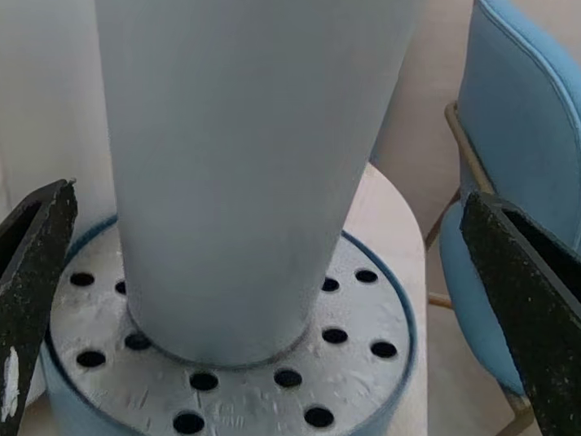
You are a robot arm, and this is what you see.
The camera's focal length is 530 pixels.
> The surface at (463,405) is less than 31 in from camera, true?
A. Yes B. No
B. No
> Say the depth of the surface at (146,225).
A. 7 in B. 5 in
B. 5 in
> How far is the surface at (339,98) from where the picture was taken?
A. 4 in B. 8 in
A. 4 in
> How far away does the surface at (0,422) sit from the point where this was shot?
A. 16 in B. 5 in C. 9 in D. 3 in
D. 3 in
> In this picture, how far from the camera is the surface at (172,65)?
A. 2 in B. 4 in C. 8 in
B. 4 in
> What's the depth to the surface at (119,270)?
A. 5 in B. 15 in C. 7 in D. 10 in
C. 7 in
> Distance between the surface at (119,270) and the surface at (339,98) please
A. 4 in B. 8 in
A. 4 in
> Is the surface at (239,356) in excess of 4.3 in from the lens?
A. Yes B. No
A. Yes
